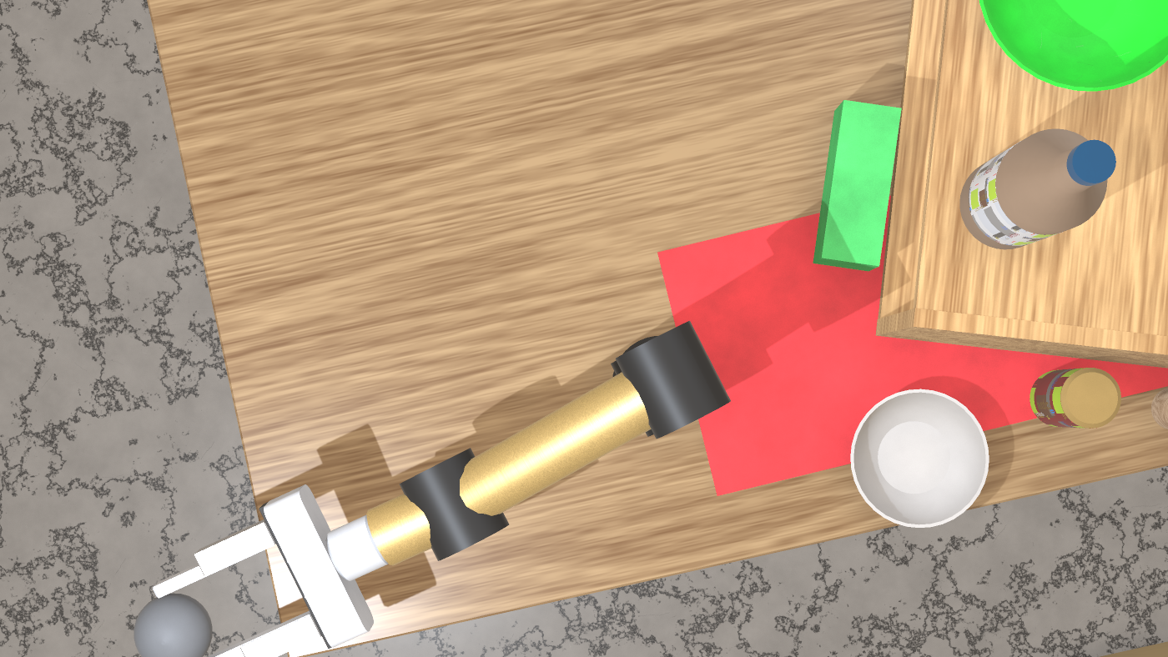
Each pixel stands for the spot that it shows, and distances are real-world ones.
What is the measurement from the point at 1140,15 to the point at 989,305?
271 millimetres

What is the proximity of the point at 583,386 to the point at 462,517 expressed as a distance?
0.259 metres

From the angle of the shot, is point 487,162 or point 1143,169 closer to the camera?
point 1143,169

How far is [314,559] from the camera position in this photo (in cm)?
175.2

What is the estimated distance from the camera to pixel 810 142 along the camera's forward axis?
6.401 feet

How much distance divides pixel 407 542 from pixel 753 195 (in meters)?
0.479

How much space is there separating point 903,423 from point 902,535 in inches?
37.16

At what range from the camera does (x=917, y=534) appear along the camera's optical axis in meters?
2.848

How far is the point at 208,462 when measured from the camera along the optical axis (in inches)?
112.31

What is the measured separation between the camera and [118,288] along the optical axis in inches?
112.66

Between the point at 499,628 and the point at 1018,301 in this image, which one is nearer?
the point at 1018,301

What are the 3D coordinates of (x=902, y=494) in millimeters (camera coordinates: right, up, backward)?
(296, -154, -1932)

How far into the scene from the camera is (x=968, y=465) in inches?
75.67

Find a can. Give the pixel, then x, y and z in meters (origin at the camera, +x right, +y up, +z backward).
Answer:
(1075, 398), at (0.428, -0.061, -1.807)

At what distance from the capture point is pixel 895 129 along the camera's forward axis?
1.879 meters

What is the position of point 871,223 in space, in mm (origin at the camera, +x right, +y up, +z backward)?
(260, 95, -1875)

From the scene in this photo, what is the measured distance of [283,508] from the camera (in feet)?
5.736

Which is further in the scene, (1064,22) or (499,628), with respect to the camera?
(499,628)

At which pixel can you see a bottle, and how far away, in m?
(1036, 188), 1.505 m
